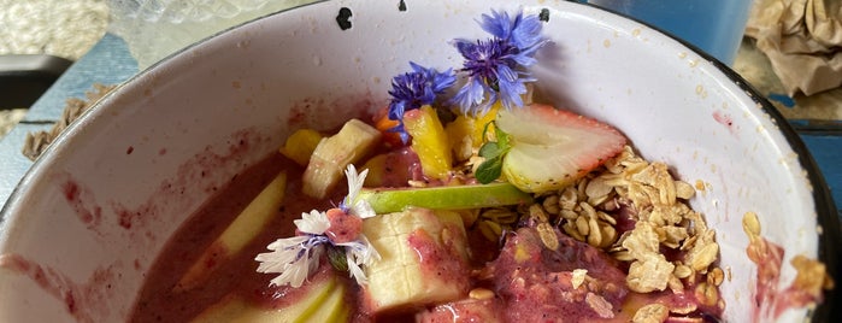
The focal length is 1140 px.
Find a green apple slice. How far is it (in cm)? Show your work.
Location: (443, 197)
Edges: (358, 199), (531, 195)
Apparent size = √((531 - 358)² + (199 - 195)²) = 173 px
Physical size ≈ 4.9 cm
Depth = focal length · physical size / apparent size = 1140 · 4.9 / 173 = 32.3 cm
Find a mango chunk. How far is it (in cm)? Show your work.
Location: (429, 141)
Edges: (417, 109), (443, 177)
Apparent size = √((443 - 417)² + (177 - 109)²) = 73 px
Physical size ≈ 2.2 cm
Depth = focal length · physical size / apparent size = 1140 · 2.2 / 73 = 34.4 cm
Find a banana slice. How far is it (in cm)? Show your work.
Location: (416, 259)
Edges: (369, 299), (461, 221)
Apparent size = √((461 - 369)² + (299 - 221)²) = 121 px
Physical size ≈ 3.3 cm
Depth = focal length · physical size / apparent size = 1140 · 3.3 / 121 = 31.1 cm
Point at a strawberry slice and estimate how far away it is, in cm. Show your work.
Location: (553, 146)
Edges: (508, 151), (625, 142)
Apparent size = √((625 - 508)² + (151 - 142)²) = 117 px
Physical size ≈ 3.4 cm
Depth = focal length · physical size / apparent size = 1140 · 3.4 / 117 = 33.1 cm
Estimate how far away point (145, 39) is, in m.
0.440
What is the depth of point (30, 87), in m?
0.500
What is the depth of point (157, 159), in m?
0.330
